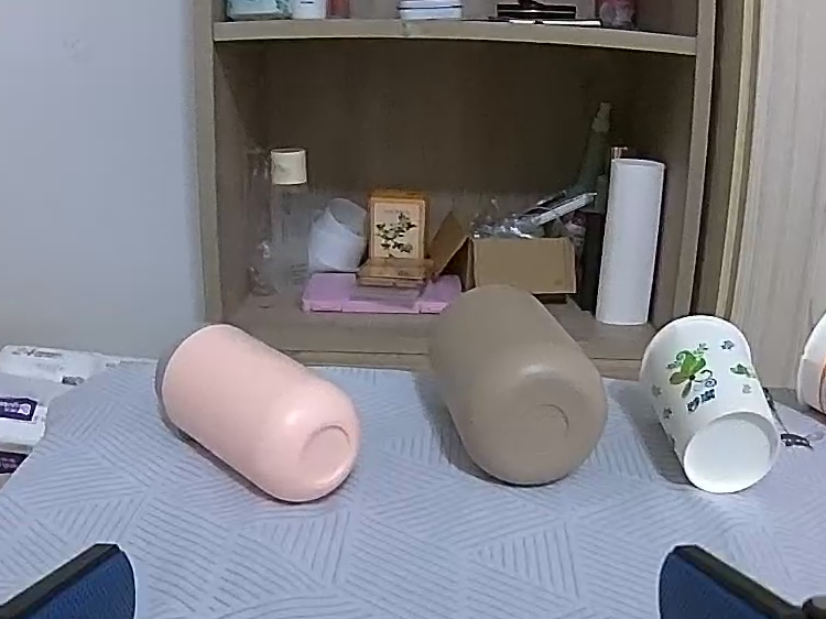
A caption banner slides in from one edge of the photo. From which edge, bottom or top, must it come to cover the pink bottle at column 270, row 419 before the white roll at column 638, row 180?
bottom
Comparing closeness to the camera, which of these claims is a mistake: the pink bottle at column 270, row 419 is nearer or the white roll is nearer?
the white roll is nearer
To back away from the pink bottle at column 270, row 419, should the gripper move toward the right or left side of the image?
right
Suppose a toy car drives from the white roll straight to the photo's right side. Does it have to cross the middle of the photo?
no
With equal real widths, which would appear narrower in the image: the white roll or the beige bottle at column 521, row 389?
the white roll
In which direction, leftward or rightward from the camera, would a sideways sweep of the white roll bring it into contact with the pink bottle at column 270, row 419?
leftward
